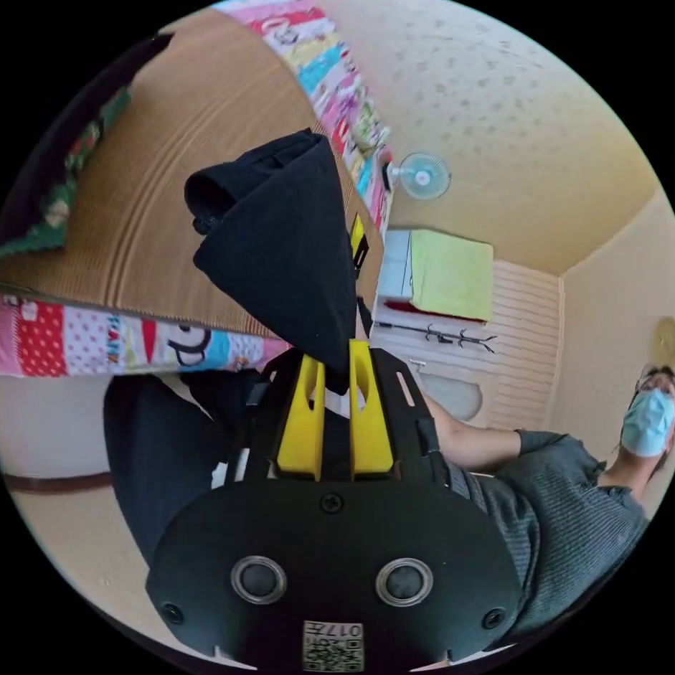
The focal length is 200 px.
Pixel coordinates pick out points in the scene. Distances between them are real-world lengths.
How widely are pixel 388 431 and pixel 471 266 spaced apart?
227.4cm

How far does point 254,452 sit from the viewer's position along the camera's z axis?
0.201ft

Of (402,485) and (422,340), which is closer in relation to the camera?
(402,485)

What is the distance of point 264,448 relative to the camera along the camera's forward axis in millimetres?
63

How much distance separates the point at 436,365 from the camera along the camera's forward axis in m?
2.079

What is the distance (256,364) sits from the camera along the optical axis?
0.423 metres

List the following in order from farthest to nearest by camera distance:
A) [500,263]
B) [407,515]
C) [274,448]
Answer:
[500,263] → [274,448] → [407,515]

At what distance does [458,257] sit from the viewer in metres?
1.753

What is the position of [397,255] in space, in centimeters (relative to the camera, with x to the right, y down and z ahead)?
(60.1, -82.9, 188.5)

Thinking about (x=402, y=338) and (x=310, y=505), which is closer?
(x=310, y=505)

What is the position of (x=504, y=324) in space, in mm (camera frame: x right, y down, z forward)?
(1886, -164, 1820)

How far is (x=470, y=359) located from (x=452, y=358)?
21.3 centimetres

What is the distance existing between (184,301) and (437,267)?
6.816 feet

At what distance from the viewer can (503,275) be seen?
1.815 metres

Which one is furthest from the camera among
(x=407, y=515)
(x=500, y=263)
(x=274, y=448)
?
(x=500, y=263)

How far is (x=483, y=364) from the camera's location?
1901 millimetres

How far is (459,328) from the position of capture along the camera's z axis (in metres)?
1.969

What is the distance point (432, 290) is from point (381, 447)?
80.98 inches

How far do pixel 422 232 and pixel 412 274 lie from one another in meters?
0.486

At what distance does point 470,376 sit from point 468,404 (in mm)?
324

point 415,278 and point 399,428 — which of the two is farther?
point 415,278

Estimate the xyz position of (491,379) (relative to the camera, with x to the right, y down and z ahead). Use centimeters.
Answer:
(174.4, 45.4, 186.0)

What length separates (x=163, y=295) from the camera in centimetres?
22.7
